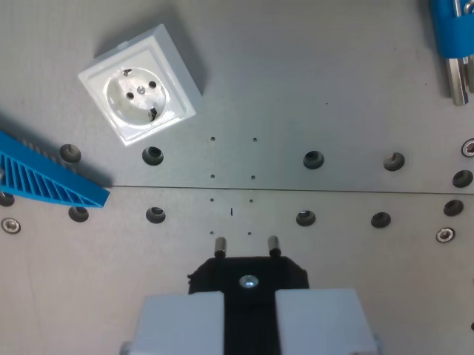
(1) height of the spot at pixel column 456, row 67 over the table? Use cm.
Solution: 1.8
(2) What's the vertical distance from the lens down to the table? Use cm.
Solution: 34.4
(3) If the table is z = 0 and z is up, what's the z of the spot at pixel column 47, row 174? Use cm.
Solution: 3.0
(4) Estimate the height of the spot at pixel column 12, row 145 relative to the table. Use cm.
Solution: 1.8
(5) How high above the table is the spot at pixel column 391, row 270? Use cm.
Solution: 0.0
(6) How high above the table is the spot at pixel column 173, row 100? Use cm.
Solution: 4.9
